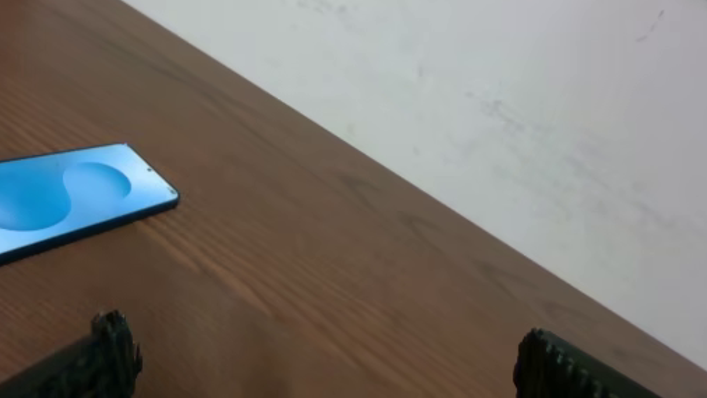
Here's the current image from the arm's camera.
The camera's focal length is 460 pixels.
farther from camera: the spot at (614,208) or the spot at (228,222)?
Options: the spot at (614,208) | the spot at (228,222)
the spot at (614,208)
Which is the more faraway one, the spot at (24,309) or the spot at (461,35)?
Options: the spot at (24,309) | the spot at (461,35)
the spot at (461,35)
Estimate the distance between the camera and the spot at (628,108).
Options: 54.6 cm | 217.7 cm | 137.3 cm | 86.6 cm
54.6 cm
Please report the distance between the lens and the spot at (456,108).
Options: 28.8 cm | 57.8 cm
57.8 cm
